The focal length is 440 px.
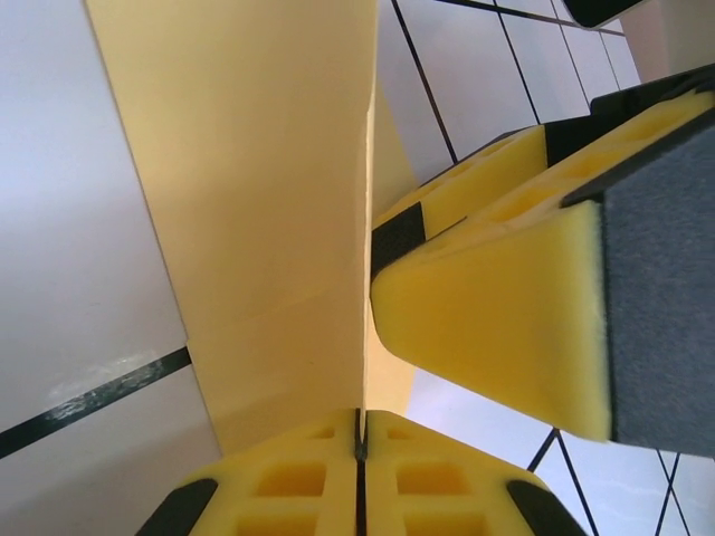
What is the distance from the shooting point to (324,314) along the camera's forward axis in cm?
12.2

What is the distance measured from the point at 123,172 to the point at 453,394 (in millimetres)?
120

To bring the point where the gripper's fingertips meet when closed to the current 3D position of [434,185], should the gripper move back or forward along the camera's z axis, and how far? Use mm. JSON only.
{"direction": "forward", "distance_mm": 39}

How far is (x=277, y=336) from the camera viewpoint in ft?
0.367

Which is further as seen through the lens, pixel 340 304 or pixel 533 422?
pixel 533 422

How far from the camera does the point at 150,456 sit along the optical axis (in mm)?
87

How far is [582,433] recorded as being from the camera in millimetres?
63

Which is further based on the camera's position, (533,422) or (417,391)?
(533,422)

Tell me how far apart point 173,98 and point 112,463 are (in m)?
0.082

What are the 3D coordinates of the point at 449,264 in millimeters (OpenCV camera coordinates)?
(15, -1, 71)

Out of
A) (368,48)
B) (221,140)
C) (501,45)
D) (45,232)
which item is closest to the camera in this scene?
(45,232)

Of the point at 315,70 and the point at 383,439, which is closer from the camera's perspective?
the point at 383,439

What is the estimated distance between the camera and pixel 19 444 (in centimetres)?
7.5

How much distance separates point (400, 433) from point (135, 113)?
0.090 m

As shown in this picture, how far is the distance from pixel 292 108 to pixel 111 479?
104mm

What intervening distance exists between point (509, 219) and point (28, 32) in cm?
10.1

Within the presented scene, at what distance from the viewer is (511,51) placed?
248mm

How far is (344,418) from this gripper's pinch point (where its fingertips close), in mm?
11

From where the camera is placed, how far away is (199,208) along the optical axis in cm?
10.5

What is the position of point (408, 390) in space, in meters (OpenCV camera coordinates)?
(0.017, 0.037, 0.138)

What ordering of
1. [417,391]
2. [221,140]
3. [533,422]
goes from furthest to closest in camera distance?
[533,422], [417,391], [221,140]

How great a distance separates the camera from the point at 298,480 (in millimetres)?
73

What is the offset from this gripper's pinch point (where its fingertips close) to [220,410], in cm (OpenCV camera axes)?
(-3.2, -0.3, 0.5)

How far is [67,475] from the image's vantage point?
7.8cm

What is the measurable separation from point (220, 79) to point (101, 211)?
0.049 meters

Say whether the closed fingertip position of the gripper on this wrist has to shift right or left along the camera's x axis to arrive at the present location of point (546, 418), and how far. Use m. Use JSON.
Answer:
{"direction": "right", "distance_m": 0.027}

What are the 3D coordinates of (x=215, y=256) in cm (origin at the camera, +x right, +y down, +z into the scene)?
(-3.4, -0.3, 10.5)
